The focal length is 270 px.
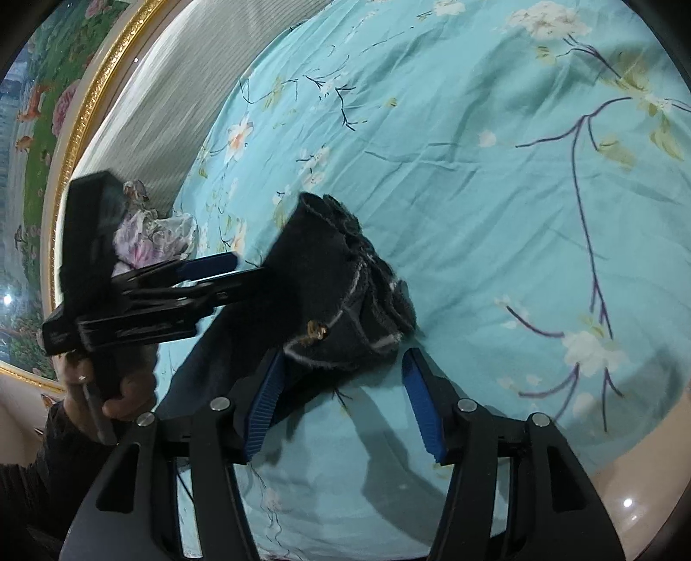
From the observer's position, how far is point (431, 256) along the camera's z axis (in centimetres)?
12.6

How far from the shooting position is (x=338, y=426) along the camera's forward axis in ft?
0.463

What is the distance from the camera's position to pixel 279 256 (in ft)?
0.556

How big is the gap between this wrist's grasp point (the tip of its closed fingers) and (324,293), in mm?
36

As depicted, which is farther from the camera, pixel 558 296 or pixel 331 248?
pixel 331 248

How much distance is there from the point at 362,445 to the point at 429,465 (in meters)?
0.041

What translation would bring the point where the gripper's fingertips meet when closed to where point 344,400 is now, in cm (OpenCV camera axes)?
(0.0, 3.0, 1.4)

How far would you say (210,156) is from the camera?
18.27 inches

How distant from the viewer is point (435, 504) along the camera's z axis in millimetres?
89

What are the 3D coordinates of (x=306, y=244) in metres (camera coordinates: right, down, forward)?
(-0.021, -0.024, 0.154)

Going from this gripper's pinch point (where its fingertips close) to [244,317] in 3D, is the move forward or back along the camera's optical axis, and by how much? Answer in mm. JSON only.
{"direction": "forward", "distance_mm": 64}

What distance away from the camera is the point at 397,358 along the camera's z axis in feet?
0.415

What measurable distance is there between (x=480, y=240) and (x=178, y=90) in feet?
2.161

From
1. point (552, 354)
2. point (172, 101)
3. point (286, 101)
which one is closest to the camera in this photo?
point (552, 354)

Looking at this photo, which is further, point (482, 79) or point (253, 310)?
point (253, 310)

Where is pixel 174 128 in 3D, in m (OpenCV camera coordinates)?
(-0.378, -0.353, 0.434)

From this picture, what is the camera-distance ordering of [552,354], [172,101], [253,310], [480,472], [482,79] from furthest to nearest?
[172,101] → [253,310] → [482,79] → [552,354] → [480,472]

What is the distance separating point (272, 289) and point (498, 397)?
5.77 inches

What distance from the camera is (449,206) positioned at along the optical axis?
12.3 centimetres

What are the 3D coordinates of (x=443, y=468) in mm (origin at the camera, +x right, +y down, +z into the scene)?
(46, 84, 94)

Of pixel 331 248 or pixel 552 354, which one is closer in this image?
pixel 552 354

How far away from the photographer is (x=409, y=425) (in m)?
0.112

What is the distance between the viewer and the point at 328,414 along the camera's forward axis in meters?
0.149

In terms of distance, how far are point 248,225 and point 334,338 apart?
23.2cm

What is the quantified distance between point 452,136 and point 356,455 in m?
0.189

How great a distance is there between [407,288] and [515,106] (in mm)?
121

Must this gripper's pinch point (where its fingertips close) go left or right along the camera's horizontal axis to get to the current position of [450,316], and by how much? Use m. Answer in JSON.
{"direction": "right", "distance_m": 0.047}
